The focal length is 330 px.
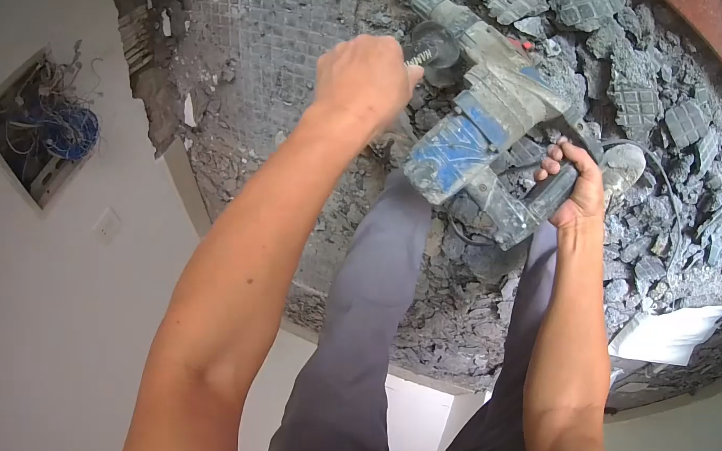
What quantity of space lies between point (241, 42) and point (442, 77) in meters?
0.44

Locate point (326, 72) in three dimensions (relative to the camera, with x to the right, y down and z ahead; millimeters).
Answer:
(-31, -134, 261)

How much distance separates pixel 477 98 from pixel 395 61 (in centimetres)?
15.1

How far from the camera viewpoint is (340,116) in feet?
0.78

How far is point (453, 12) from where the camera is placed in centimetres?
36.3

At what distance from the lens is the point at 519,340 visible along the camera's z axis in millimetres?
444

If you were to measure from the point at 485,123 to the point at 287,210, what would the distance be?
0.887 feet

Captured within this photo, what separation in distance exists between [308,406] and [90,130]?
646mm

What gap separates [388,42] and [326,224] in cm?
81.4

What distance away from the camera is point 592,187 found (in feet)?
1.08

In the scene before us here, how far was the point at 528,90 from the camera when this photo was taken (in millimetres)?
340

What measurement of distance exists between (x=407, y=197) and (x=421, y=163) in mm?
225

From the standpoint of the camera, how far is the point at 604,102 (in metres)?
0.42

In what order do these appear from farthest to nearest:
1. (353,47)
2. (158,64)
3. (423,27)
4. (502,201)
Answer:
(158,64) > (502,201) > (423,27) > (353,47)

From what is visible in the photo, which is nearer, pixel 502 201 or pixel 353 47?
pixel 353 47

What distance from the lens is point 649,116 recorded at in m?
0.35

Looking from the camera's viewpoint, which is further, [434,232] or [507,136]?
[434,232]

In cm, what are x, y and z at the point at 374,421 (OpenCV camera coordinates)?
(1.9, 27.6, 39.8)

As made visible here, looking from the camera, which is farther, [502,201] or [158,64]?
[158,64]

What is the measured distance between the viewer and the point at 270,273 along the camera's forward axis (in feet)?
0.70

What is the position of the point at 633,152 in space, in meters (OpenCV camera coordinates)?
(0.506, -0.136, 0.432)

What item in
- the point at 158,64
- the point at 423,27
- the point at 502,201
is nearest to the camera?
the point at 423,27

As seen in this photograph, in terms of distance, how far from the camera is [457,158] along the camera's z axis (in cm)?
38.8
